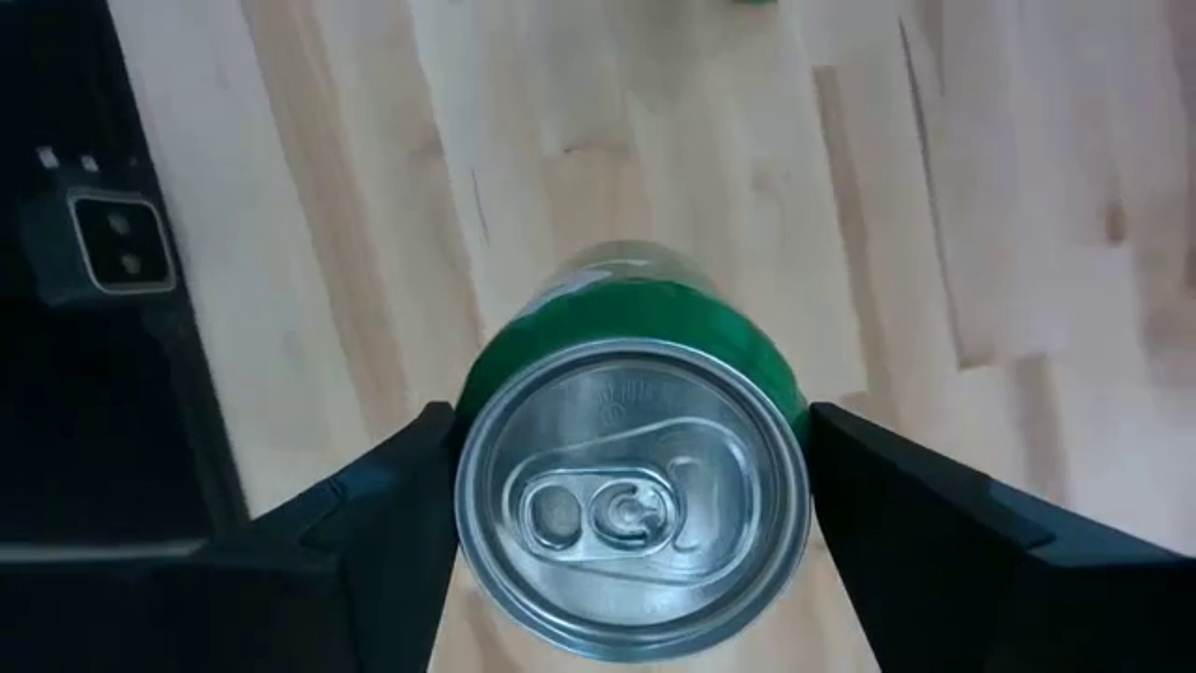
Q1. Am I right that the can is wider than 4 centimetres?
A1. Yes

